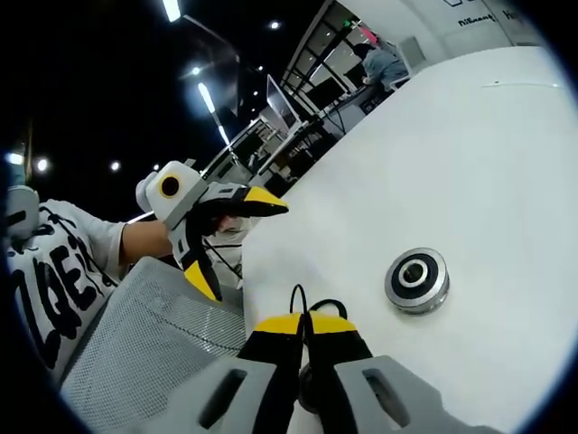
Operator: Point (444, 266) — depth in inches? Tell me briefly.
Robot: 3.3 in from the camera.
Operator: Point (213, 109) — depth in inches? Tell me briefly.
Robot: 107.9 in from the camera.
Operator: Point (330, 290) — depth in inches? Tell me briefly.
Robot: 6.5 in from the camera.
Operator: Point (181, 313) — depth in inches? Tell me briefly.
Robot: 8.6 in from the camera.
